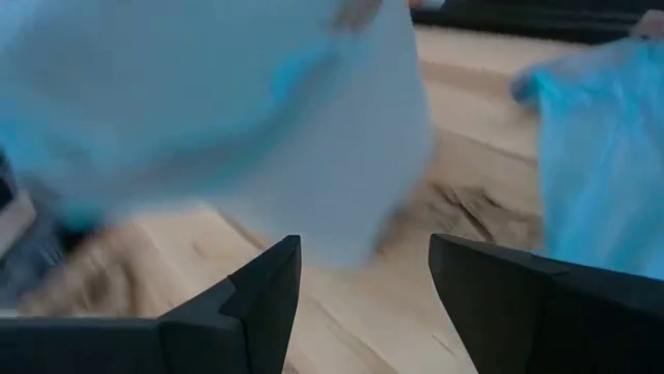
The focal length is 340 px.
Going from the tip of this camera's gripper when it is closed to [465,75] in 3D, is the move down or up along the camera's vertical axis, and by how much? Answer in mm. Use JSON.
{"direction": "up", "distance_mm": 148}

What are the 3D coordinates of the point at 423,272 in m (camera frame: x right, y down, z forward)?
(0.080, 0.073, 0.295)

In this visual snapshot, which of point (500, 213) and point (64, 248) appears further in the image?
point (64, 248)

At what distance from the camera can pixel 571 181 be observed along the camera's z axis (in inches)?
10.14

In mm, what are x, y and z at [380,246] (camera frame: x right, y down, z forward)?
(45, 55, 324)

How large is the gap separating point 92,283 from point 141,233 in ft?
0.32

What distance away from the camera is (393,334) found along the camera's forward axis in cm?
28.2

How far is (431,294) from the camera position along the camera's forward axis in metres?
0.28

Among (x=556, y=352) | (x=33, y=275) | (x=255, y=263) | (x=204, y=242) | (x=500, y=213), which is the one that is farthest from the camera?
(x=33, y=275)

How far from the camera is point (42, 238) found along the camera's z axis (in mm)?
558

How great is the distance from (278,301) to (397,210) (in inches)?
10.31

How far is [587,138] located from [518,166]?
0.06 metres

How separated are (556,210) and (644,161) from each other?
6.6 centimetres

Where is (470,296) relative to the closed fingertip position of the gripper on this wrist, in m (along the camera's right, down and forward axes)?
(0.022, 0.007, -0.031)

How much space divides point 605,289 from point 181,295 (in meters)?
0.43

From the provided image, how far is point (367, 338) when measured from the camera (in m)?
0.29

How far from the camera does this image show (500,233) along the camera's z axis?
28.3cm

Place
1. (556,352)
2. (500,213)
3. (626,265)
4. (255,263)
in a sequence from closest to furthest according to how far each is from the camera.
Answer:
(556,352) → (255,263) → (626,265) → (500,213)

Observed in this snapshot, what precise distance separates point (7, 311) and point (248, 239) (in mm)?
460

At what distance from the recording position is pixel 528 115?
32.3 cm

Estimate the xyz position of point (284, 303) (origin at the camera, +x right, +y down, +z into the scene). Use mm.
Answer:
(-13, 30, 88)

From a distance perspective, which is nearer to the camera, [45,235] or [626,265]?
[626,265]

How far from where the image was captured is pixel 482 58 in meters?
0.38

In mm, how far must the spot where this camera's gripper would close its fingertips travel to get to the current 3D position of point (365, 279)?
216

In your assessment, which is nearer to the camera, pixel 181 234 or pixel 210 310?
pixel 210 310

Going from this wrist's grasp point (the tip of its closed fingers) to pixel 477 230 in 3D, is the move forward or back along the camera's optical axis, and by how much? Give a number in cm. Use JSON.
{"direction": "forward", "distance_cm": 18.2}

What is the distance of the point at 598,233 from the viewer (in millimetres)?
224
